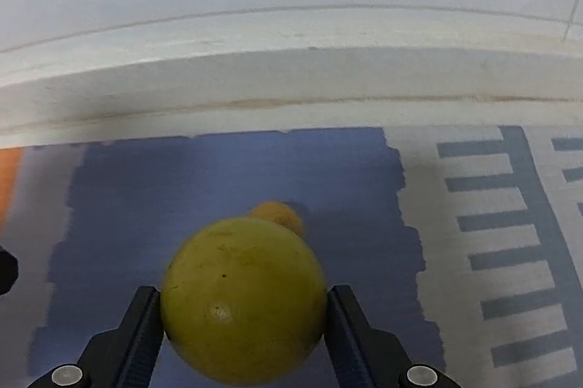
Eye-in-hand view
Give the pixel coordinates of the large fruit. [244, 307]
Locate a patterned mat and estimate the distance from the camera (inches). [544, 259], 7.2in
